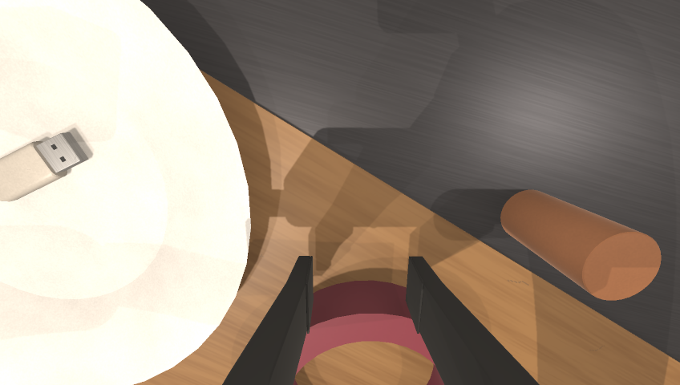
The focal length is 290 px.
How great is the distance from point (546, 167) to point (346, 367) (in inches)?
5.52

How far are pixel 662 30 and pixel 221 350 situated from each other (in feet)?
0.797

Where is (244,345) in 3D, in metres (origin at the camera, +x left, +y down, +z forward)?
(0.050, 0.080, 0.153)

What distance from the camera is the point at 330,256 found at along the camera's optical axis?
0.139m

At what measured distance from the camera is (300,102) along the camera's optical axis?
122mm

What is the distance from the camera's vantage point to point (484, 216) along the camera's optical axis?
13.7 centimetres

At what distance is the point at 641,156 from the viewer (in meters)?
0.130

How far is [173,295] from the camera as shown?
0.131 m

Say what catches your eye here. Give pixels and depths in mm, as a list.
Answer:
- plate (121,214): 128 mm
- plug (38,165): 115 mm
- cylinder (583,245): 93 mm

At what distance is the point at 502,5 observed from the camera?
0.113m

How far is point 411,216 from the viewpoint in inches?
5.29

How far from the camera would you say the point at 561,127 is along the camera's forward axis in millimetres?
126

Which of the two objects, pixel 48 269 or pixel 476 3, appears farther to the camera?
pixel 48 269

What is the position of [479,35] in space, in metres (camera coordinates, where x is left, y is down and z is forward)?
(-0.055, -0.062, 0.116)

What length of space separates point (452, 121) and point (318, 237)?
7.8 cm

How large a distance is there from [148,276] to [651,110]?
0.763 feet
